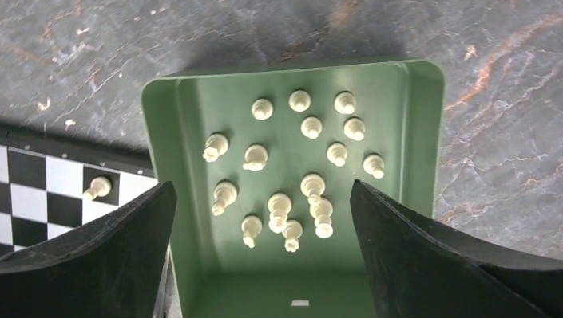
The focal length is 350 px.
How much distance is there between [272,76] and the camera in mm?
256

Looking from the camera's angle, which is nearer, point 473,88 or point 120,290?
point 120,290

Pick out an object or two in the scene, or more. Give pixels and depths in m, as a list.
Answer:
- green tray (289,293): 0.295 m

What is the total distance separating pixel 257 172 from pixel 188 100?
0.080 metres

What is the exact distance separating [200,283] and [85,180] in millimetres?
131

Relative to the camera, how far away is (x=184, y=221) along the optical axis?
27.3 cm

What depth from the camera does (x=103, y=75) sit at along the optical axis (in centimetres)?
26.2

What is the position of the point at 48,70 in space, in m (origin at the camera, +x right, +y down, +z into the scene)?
(-0.185, -0.070, 0.262)

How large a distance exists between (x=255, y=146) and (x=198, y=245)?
0.350 ft

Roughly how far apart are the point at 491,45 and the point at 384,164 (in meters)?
0.112

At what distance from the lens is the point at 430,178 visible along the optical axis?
8.87 inches

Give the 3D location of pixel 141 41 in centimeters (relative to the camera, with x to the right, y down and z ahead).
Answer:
(-10.5, -8.9, 25.2)

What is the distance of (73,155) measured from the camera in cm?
26.8

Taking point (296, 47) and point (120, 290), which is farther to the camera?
point (296, 47)

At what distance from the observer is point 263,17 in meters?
0.243

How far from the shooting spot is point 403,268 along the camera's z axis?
0.319ft

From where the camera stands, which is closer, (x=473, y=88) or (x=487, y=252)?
(x=487, y=252)

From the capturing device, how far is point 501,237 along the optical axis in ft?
0.979
